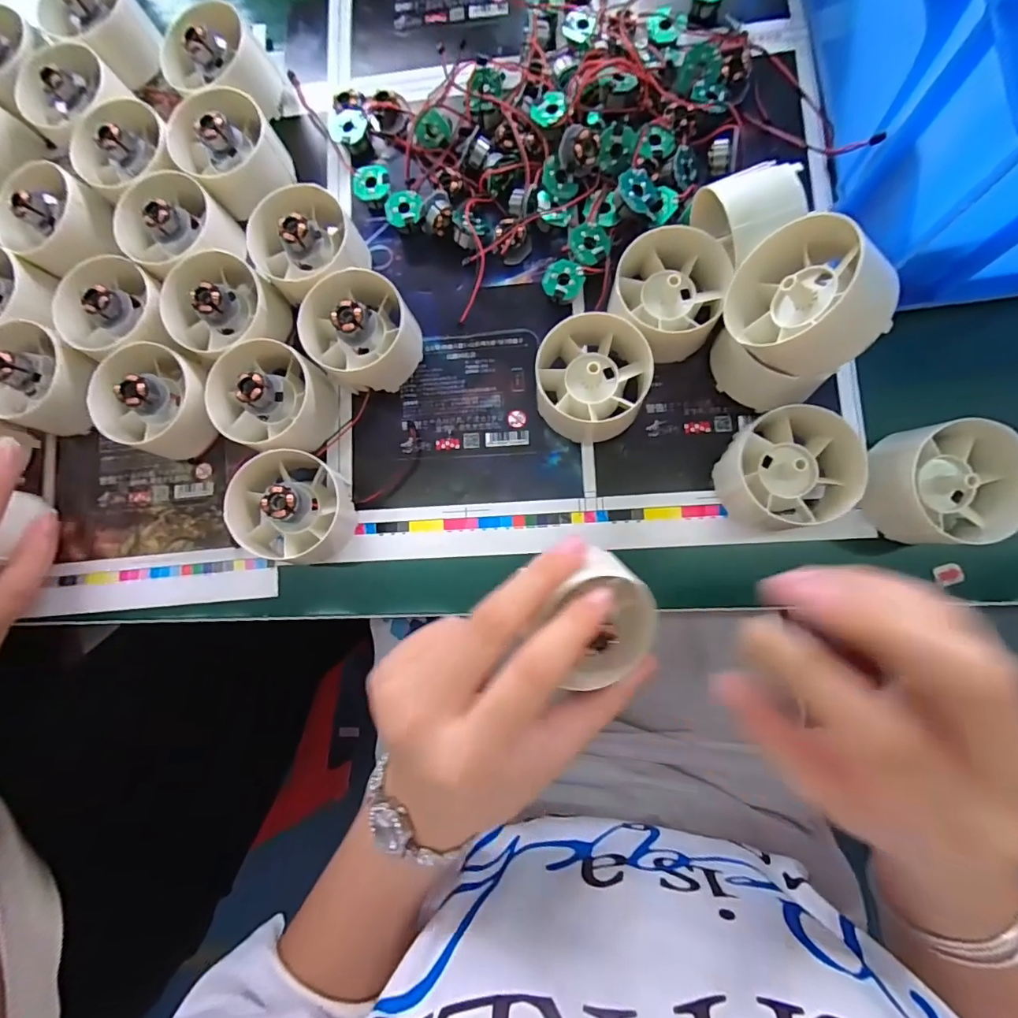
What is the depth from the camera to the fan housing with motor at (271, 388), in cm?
25.0
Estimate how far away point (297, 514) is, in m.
0.222
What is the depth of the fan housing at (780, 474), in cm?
22.7
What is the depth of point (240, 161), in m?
0.248
